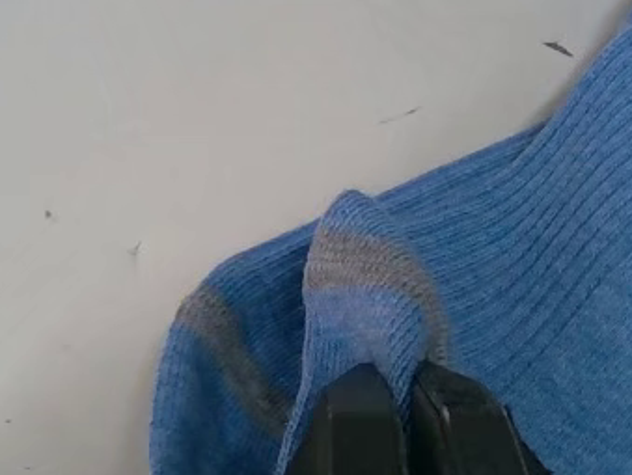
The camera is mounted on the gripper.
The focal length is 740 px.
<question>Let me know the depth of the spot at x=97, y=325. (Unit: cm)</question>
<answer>13.3</answer>
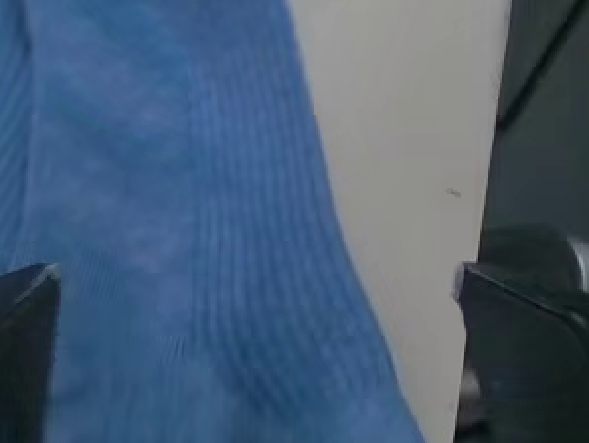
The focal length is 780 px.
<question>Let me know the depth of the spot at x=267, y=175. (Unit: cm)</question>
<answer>20.8</answer>
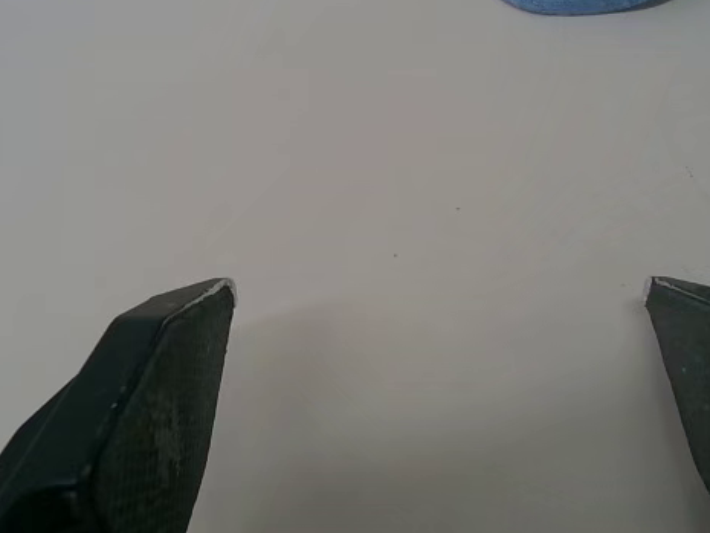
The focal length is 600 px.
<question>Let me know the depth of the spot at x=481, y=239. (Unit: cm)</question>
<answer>12.2</answer>
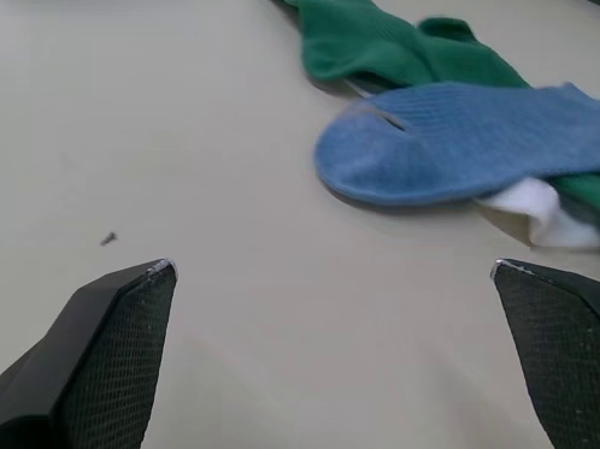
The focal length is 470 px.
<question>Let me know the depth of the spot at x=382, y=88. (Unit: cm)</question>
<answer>26.1</answer>
